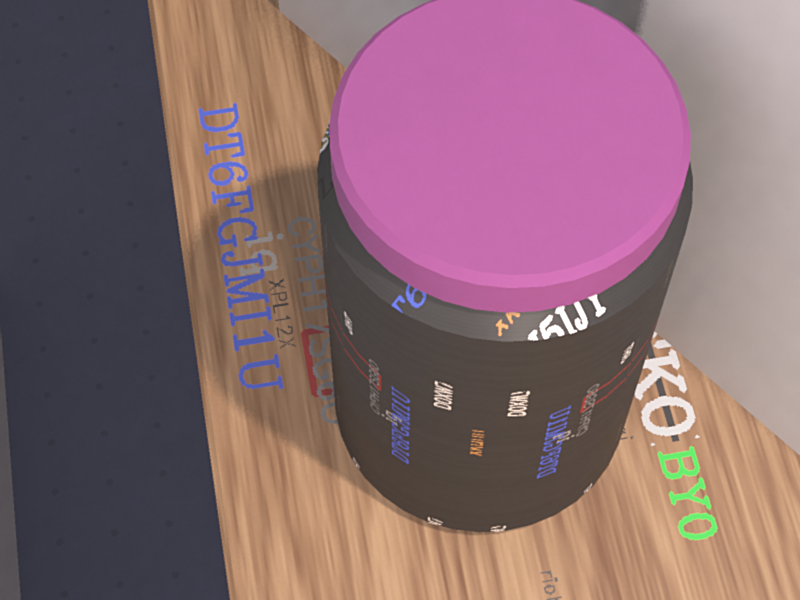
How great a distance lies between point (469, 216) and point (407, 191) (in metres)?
0.015

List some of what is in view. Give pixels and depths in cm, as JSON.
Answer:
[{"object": "jar", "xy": [497, 251], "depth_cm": 33.4}]

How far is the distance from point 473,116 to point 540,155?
18 millimetres

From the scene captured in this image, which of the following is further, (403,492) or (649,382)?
(649,382)

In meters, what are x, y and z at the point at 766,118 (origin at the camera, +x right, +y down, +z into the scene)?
(0.087, -0.043, 0.375)

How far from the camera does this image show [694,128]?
1.316 feet

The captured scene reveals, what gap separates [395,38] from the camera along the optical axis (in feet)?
1.181

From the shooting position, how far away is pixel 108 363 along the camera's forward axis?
1.286m

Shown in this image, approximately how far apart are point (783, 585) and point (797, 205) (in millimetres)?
123

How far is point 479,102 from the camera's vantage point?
0.352 metres

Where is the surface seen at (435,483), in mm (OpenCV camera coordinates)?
(10, 49, 427)

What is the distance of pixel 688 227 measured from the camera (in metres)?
0.435

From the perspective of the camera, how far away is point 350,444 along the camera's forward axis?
0.454 metres

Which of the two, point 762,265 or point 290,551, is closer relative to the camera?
point 762,265

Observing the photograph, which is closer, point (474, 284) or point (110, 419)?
point (474, 284)

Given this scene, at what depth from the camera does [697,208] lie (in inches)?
16.72

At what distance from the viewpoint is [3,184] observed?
1.367 m

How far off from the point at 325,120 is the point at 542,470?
0.164 meters
